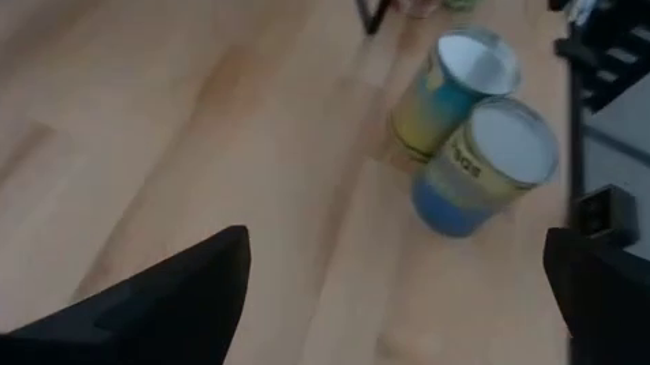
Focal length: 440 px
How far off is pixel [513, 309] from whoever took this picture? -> 33.1 centimetres
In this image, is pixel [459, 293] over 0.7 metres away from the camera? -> No
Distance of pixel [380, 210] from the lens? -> 34.4 centimetres
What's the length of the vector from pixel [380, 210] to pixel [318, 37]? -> 18.1 centimetres
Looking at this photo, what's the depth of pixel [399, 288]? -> 31.8 centimetres
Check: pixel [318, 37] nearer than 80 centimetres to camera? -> Yes
